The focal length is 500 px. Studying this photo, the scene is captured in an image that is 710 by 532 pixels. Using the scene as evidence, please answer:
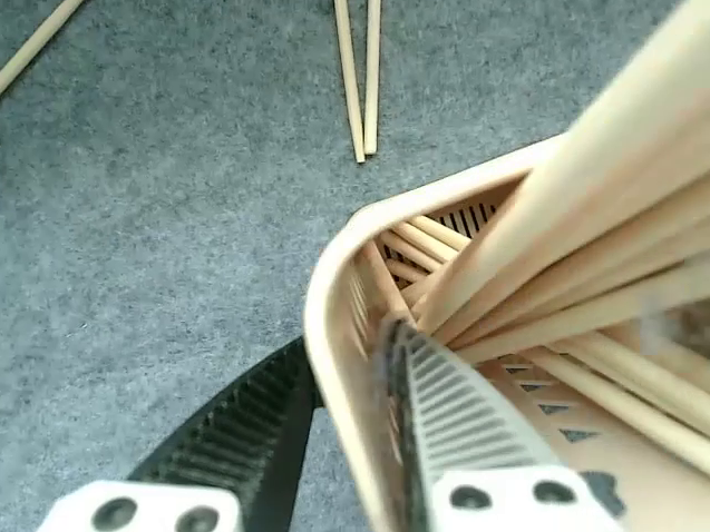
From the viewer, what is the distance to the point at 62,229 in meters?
0.197

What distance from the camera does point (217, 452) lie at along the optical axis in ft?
0.294

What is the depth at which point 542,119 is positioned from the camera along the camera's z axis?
0.188 meters

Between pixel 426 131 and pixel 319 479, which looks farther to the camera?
pixel 319 479

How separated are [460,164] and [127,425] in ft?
0.578

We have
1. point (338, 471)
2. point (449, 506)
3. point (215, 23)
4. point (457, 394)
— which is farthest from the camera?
point (338, 471)

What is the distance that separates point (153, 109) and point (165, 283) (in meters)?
0.066

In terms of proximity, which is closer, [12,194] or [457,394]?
[457,394]

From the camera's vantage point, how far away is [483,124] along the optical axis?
0.617 ft

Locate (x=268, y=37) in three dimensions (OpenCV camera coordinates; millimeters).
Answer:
(-31, -82, 181)

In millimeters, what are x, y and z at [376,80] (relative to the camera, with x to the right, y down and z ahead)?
(8, -68, 185)

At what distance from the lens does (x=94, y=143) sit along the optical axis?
190 millimetres

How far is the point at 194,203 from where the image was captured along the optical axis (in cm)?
19.4

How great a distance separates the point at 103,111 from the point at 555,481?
0.189m

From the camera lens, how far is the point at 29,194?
194mm

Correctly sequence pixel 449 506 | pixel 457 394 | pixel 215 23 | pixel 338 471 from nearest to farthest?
1. pixel 449 506
2. pixel 457 394
3. pixel 215 23
4. pixel 338 471

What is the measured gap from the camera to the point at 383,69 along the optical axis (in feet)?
0.604

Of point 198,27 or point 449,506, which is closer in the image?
point 449,506

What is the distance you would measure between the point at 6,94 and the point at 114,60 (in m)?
0.043

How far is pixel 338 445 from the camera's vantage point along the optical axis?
8.54 inches

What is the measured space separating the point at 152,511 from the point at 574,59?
19.1cm

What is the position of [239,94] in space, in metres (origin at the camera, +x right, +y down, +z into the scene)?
(-0.043, -0.063, 0.186)

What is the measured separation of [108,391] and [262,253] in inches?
3.53
